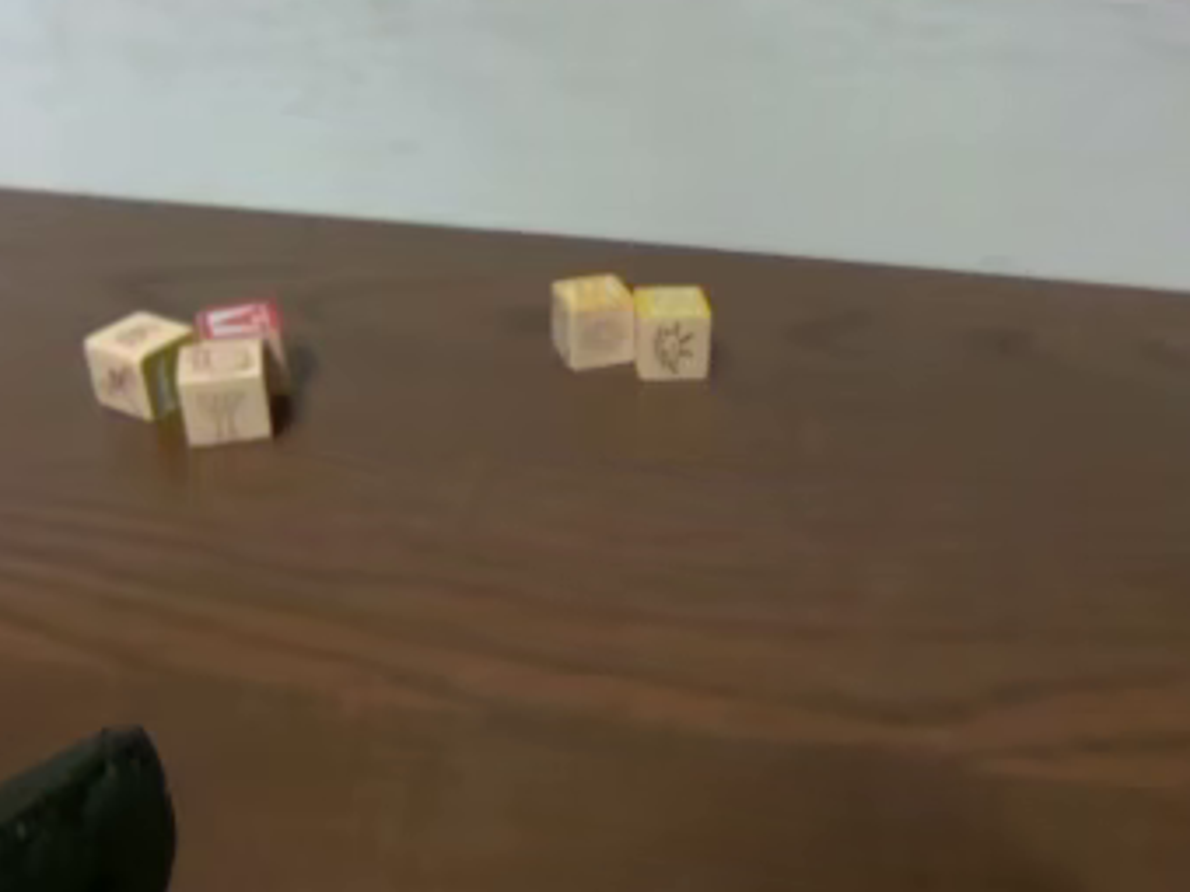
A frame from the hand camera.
Query: Is the whitish block @ (222, 362)'s width under 0.5 inches? True or false?
Result: False.
Query: Need depth of the whitish block @ (222, 362) from the camera. No need to be exact.
Result: About 17 inches.
